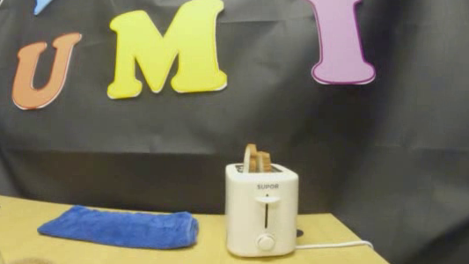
Can you estimate how wide the white toaster actually is?
A) 6 cm B) 12 cm
Answer: B
Tell me the distance from the camera to the white toaster.
A) 87 cm B) 45 cm
Answer: B
Kindly provide the distance between the white toaster seen at [262, 192] and the blue cloth seen at [106, 227].
A) 36 cm B) 77 cm C) 355 cm D) 165 cm
Answer: A
